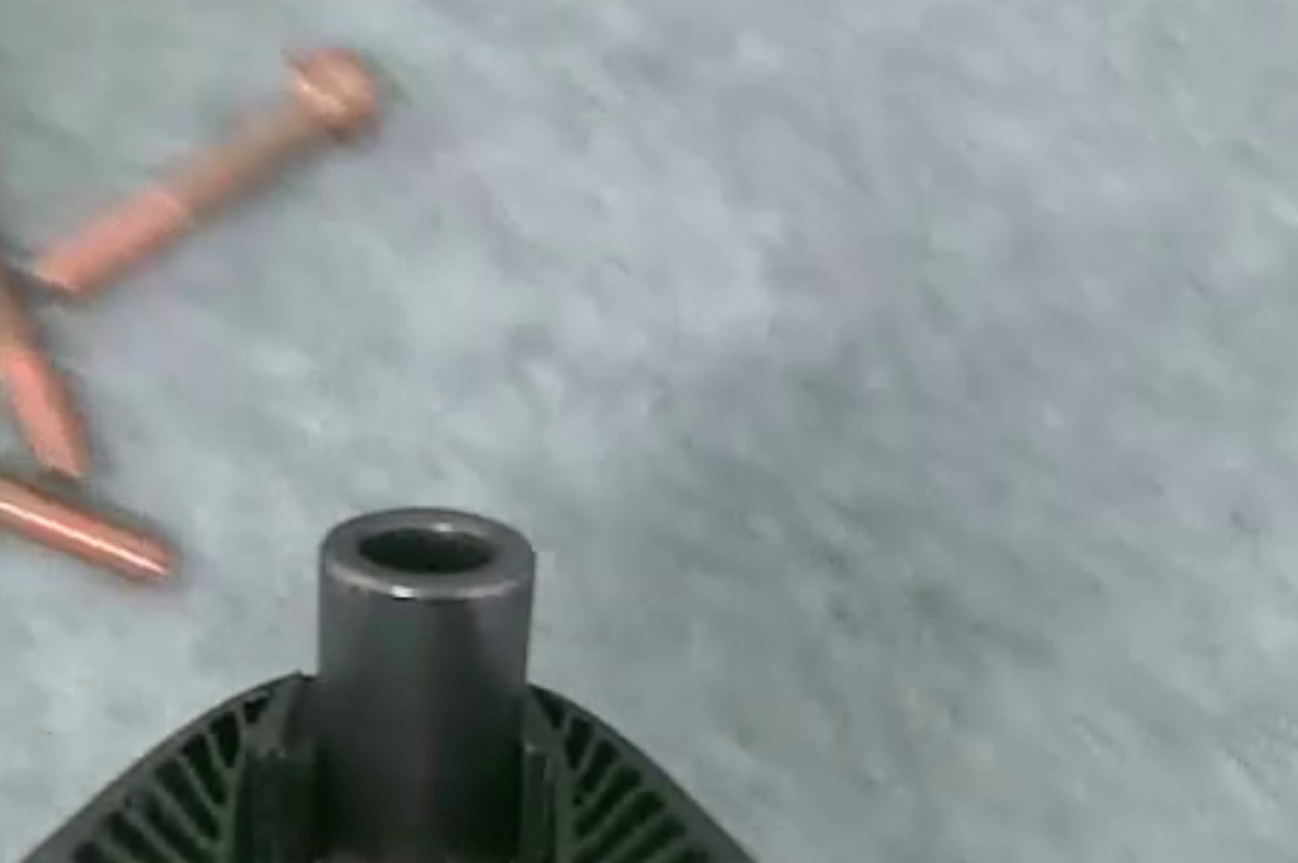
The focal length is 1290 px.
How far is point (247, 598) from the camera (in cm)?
24.1
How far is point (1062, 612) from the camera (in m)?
0.250
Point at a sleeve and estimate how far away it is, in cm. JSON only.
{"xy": [427, 635], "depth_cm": 11.5}
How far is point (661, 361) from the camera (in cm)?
25.8
